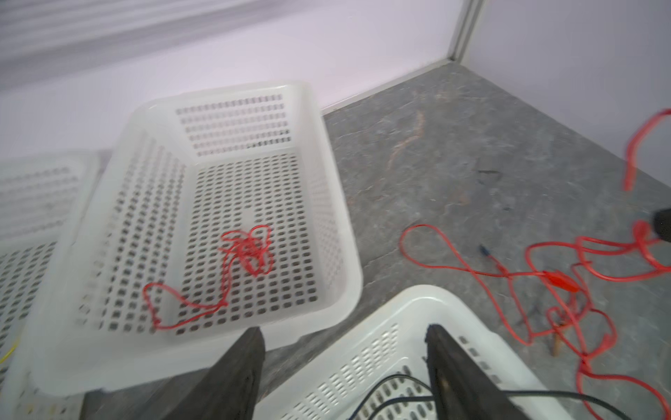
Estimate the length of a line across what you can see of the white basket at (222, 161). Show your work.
Real size: about 27.1 cm
Edges: (68, 261), (343, 194)
Size in the image = sqrt((343 - 68)^2 + (261 - 194)^2) = 283 px
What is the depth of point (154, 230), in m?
0.309
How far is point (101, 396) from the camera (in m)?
0.254
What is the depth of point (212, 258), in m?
0.325
